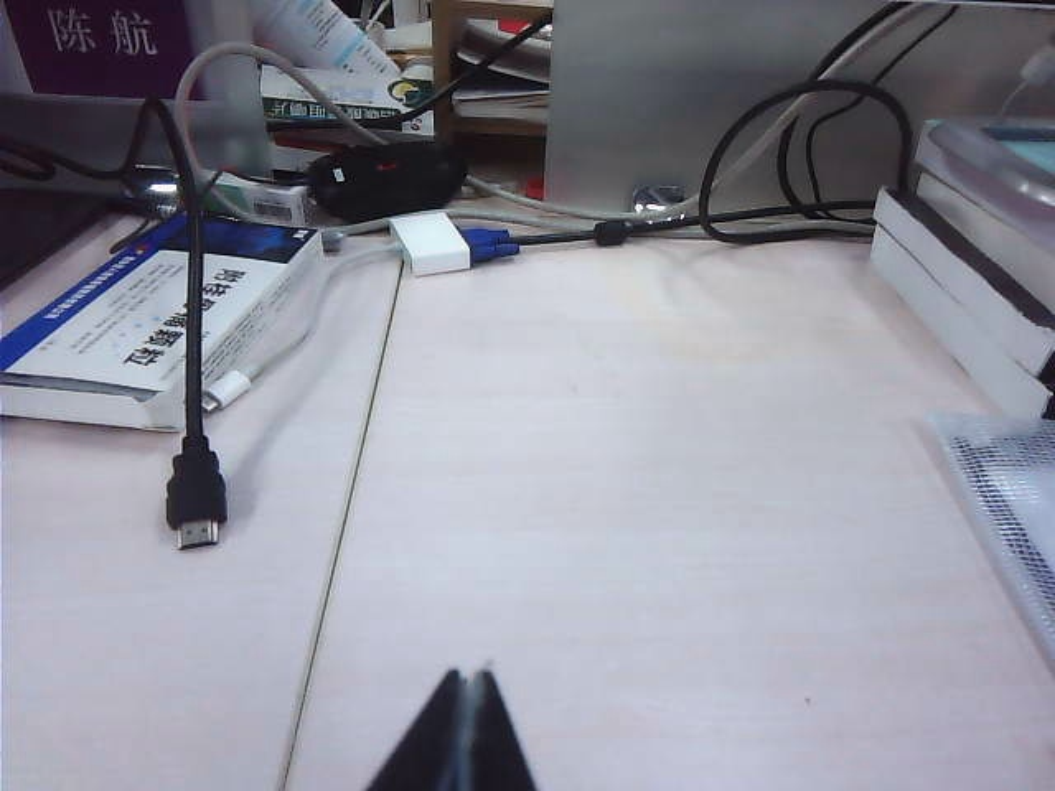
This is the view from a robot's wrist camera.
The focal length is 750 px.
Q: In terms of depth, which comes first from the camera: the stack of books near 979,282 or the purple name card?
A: The stack of books
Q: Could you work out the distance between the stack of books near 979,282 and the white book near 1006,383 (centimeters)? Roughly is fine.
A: 6 cm
